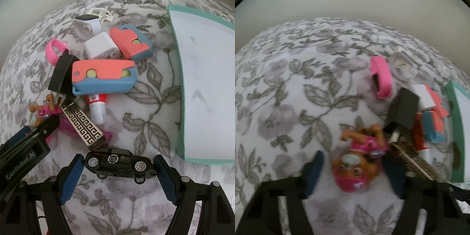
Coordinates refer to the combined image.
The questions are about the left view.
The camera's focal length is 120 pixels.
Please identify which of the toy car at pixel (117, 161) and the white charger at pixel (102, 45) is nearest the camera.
toy car
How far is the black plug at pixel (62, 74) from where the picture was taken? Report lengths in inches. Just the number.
4.8
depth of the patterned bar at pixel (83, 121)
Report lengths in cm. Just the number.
12.4
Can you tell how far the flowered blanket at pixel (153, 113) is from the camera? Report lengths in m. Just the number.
0.127
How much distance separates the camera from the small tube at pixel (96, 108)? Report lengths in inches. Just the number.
5.1
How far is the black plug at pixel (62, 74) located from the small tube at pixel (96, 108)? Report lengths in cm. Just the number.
6.3
